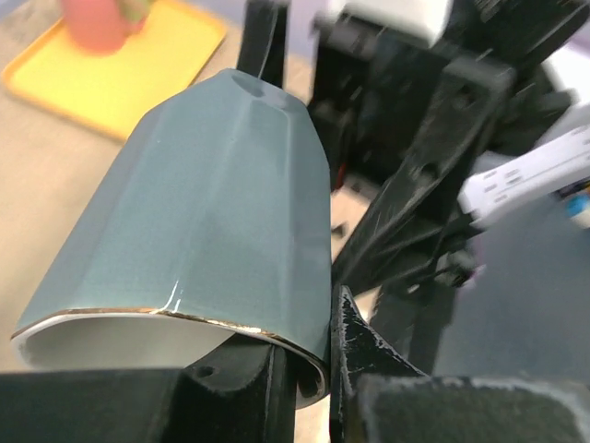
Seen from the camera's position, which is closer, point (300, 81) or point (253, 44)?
point (253, 44)

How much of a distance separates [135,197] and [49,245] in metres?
0.51

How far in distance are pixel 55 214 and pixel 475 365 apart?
24.40 inches

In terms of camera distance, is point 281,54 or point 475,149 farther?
point 281,54

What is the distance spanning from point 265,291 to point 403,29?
0.14 metres

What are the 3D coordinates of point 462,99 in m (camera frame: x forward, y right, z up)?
(0.147, 0.065, 0.047)

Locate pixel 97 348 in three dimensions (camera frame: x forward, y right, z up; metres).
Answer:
(0.120, -0.057, -0.037)

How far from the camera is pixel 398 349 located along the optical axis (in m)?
0.55

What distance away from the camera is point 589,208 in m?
0.72

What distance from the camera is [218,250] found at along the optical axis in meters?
0.09

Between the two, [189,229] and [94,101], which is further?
[94,101]

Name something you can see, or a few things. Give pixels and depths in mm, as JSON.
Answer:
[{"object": "mug", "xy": [208, 204], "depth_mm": 93}]

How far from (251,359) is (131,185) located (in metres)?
0.05

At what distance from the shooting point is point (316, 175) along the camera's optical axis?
13.6 cm

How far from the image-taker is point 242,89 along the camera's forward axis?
137mm

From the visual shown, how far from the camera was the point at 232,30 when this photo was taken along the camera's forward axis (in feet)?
2.48

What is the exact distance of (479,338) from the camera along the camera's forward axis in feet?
1.92

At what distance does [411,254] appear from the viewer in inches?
7.66
